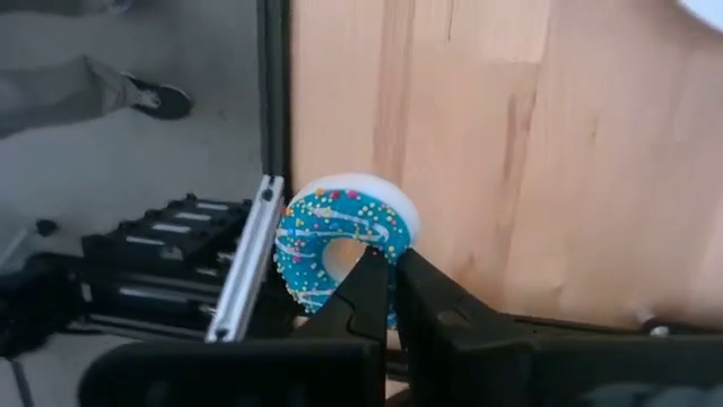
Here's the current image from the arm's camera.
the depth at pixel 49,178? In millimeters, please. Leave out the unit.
1078
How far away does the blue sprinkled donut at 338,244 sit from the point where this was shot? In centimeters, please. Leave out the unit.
10.6
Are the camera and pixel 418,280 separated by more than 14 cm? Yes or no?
no
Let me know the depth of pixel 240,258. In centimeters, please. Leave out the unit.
29.8
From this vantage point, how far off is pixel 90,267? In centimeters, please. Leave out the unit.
37.6
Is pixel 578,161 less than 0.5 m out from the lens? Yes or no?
yes
